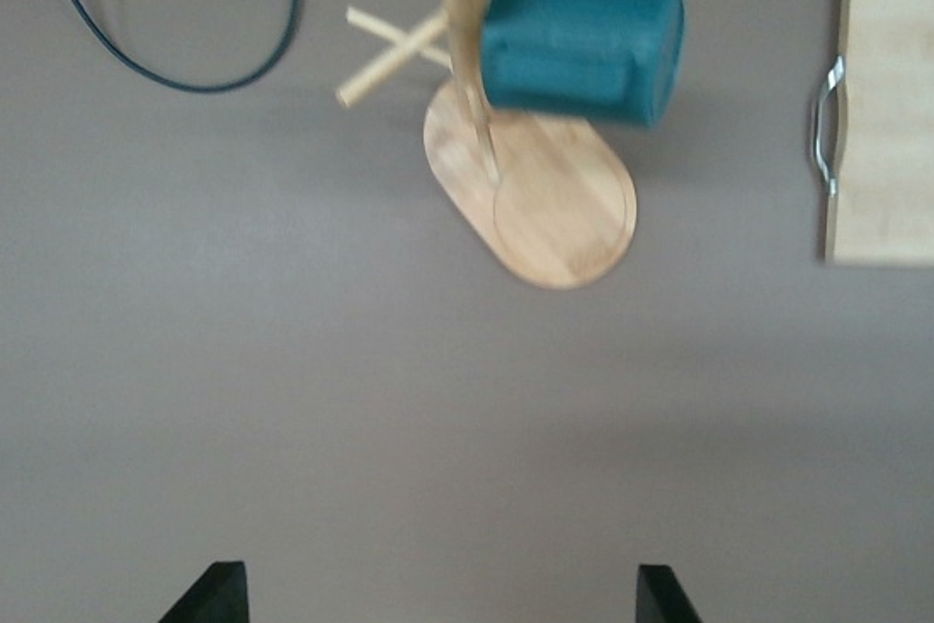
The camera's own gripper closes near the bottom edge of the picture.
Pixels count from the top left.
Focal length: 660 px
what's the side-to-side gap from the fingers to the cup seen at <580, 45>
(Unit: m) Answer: Taken left-right from the claw, the cup seen at <580, 45> is located 0.061 metres to the right.
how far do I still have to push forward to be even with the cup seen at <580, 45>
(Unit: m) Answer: Projected onto the approach axis, the distance from the fingertips to the cup seen at <580, 45> comes to 0.197 metres.
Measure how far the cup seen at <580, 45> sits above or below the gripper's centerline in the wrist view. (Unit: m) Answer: The tool-frame vertical offset from the gripper line to the cup seen at <580, 45> comes out to 0.207 metres up.
